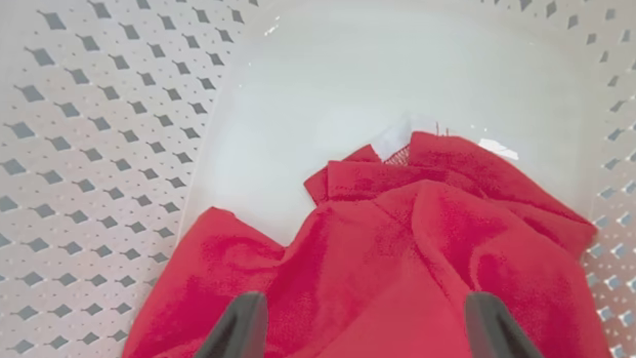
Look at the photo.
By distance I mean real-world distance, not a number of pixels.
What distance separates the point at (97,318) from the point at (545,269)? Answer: 183 mm
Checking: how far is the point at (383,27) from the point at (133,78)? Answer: 123 mm
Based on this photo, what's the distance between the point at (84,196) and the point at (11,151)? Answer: 34 mm
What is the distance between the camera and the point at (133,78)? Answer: 212 mm
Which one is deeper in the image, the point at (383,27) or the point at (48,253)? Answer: the point at (383,27)
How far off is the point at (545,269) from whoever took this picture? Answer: 176 mm
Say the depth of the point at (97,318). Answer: 216 mm
